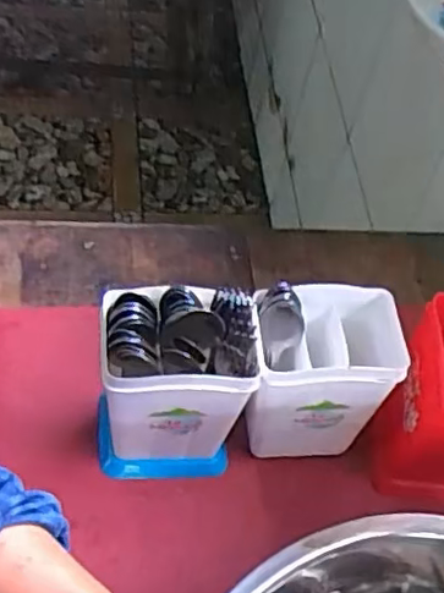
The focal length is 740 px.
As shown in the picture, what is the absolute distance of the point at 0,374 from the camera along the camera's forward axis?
71.1cm

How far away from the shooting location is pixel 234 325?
577 mm

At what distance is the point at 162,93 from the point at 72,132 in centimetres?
26.5

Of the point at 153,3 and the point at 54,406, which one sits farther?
the point at 153,3

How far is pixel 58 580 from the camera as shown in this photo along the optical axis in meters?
0.35

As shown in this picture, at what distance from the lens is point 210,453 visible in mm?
675

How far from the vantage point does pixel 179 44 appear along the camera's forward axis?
7.073 feet

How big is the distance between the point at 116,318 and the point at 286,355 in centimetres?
16.0

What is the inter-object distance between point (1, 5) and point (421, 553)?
1987mm

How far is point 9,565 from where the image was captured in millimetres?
345

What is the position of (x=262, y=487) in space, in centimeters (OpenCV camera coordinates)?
(3.9, 18.5, 69.8)

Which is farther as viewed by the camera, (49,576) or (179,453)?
(179,453)

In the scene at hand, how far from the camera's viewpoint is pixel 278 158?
6.087 ft

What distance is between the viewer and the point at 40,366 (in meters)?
0.72

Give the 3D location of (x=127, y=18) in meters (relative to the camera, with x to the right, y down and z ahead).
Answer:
(-0.260, -0.750, 2.180)

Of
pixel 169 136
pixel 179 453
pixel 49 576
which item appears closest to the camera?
pixel 49 576

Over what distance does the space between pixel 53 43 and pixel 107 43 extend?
16.6 centimetres

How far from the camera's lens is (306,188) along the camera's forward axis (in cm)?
188.7

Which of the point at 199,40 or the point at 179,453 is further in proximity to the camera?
the point at 199,40

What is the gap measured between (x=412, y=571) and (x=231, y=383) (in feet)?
0.68

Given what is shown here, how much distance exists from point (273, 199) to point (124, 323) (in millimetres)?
1299

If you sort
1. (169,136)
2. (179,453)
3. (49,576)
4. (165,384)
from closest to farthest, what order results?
(49,576) → (165,384) → (179,453) → (169,136)

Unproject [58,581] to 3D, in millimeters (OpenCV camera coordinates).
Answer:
(-80, 139, 345)
